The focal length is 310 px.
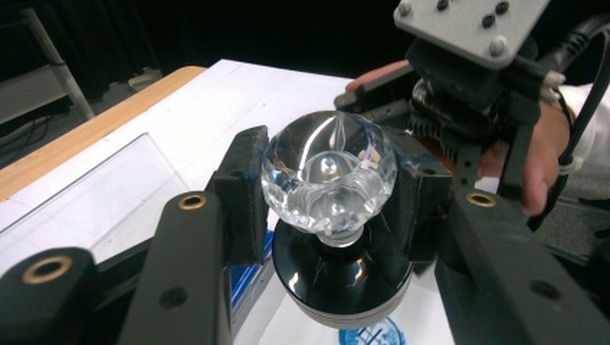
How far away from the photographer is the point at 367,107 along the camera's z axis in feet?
0.651

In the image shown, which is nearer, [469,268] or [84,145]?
[469,268]

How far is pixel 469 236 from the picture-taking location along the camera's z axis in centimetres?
6.7

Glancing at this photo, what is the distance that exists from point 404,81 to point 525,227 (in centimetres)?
13.8

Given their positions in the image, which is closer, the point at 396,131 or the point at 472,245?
the point at 472,245

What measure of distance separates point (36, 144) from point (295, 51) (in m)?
1.523

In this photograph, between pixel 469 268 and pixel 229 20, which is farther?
pixel 229 20

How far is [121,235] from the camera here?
0.958 feet

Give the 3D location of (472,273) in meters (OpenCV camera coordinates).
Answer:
(0.035, 0.021, 0.064)

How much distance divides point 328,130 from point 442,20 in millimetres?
71

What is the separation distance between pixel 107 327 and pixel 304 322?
184 mm

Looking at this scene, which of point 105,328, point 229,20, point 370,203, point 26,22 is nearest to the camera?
point 105,328

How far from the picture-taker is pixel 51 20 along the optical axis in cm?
155.3

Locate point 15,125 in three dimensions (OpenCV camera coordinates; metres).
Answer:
(-1.449, -0.234, 1.551)

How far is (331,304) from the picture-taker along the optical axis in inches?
4.08

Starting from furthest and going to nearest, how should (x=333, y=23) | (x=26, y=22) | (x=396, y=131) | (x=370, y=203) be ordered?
(x=26, y=22) > (x=333, y=23) > (x=396, y=131) > (x=370, y=203)

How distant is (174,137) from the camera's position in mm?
412

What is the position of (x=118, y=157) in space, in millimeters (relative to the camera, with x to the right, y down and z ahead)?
(-142, -11, 237)

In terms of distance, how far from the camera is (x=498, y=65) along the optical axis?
111mm

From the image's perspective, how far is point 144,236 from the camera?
29.0cm

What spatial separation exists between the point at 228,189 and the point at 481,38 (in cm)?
10.7

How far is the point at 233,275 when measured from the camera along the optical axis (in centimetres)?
23.9

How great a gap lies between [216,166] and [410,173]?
1.013ft
